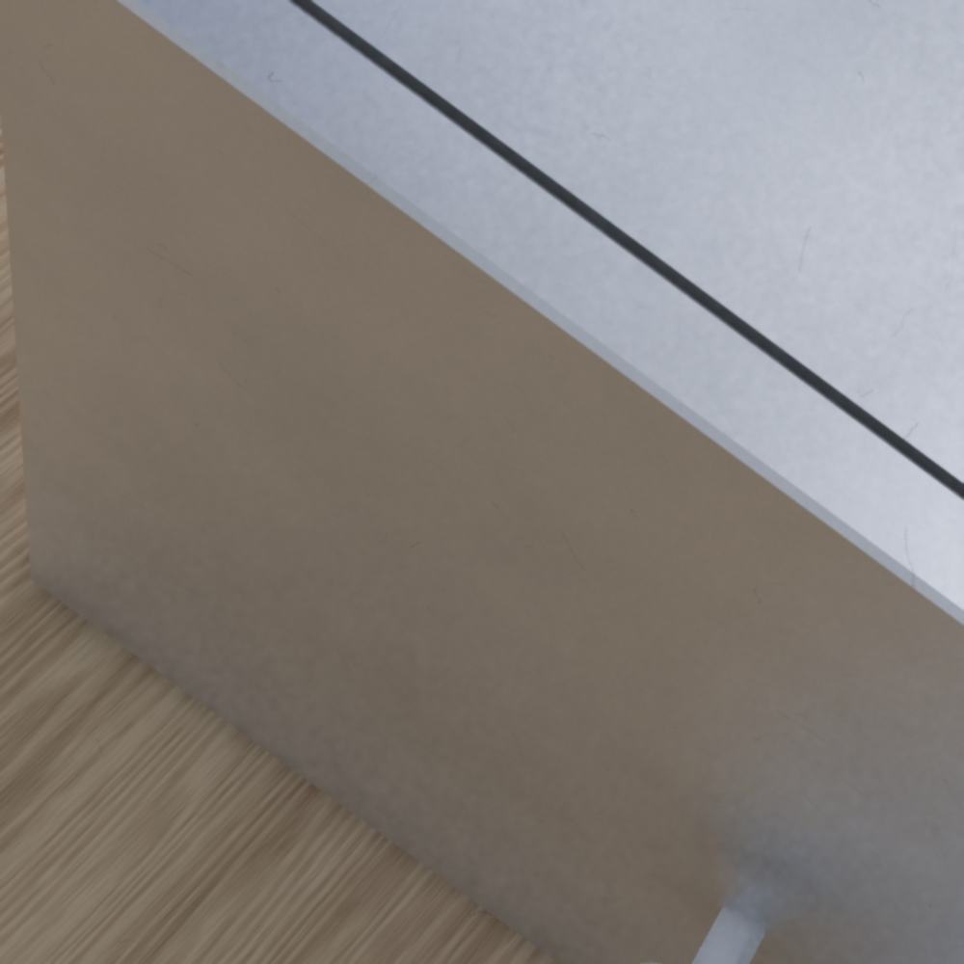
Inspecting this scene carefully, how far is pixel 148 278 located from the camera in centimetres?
22.6

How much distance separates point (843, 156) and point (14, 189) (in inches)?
4.82

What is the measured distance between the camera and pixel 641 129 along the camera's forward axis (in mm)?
183

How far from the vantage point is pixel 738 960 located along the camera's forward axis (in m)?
0.303

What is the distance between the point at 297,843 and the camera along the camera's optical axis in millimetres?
440

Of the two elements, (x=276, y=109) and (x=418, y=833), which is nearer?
(x=276, y=109)

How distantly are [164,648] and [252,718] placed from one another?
3.2cm

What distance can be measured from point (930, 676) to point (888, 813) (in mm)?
48

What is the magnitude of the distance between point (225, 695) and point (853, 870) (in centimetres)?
21.1

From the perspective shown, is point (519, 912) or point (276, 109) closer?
point (276, 109)

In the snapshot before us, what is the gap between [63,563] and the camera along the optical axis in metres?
0.403

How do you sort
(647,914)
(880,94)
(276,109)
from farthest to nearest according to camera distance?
(647,914) > (880,94) > (276,109)

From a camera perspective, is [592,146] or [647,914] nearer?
[592,146]

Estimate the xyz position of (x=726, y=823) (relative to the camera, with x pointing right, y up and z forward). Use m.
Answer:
(0.044, -0.061, 0.271)

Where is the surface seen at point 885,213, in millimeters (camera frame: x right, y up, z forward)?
(50, 34, 189)

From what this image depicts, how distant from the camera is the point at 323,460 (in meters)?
0.244

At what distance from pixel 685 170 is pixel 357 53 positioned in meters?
0.042

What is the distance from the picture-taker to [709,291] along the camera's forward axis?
0.584 ft

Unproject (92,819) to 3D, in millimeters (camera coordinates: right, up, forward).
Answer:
(-110, -96, 427)

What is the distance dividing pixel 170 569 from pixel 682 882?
0.134 meters

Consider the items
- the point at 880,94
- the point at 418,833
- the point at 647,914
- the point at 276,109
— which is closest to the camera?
the point at 276,109

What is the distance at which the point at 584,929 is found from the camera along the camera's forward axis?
0.395 metres

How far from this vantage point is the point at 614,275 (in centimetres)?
17.5
